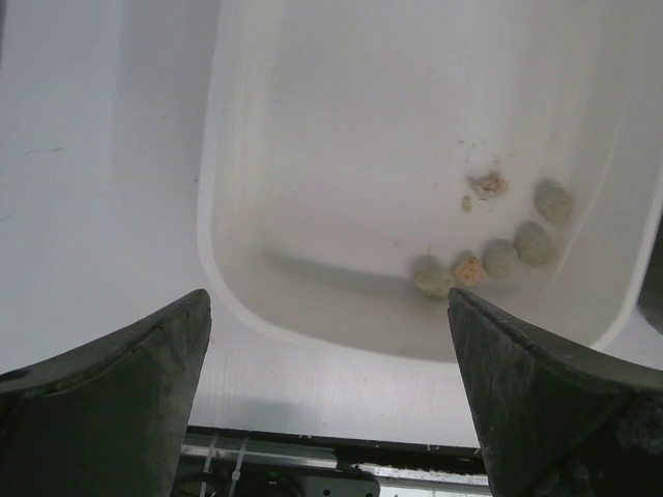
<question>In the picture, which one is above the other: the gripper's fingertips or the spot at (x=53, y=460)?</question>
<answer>the gripper's fingertips</answer>
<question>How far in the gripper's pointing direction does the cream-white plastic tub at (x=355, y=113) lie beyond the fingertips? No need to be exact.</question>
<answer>~23 centimetres</answer>
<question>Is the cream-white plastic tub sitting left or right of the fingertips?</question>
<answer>right</answer>
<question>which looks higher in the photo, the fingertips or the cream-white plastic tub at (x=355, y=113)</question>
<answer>the cream-white plastic tub at (x=355, y=113)</answer>
